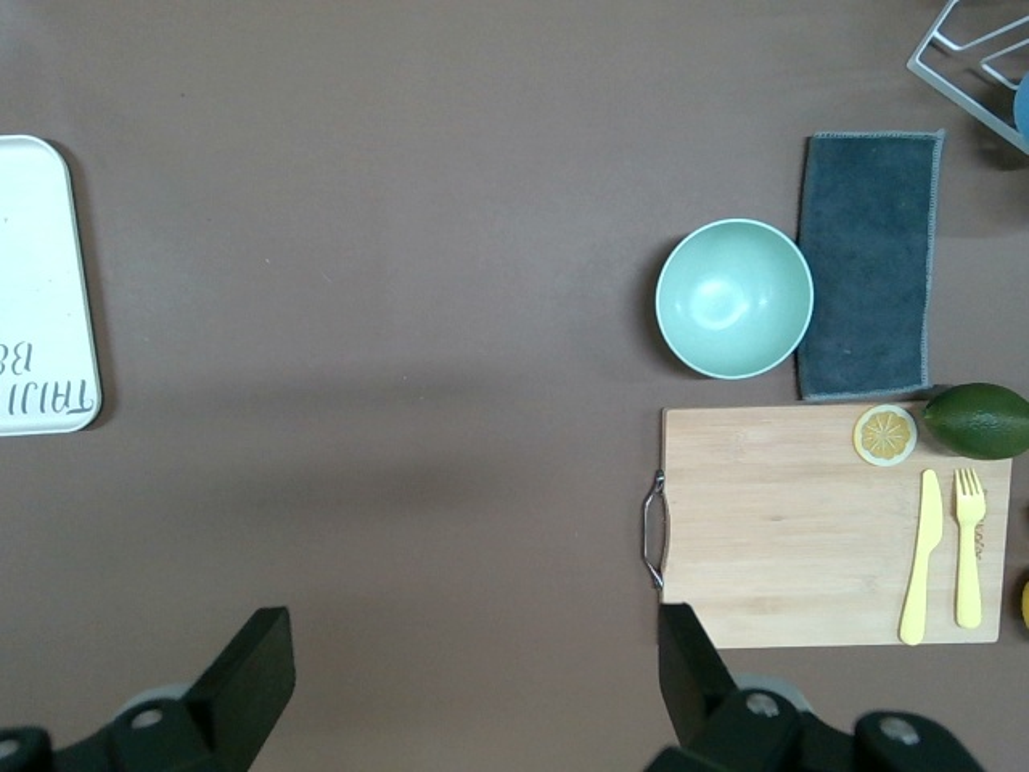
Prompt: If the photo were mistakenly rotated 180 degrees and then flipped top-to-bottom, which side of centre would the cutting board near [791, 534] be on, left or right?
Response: left

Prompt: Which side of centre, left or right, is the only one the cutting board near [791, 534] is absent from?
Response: left

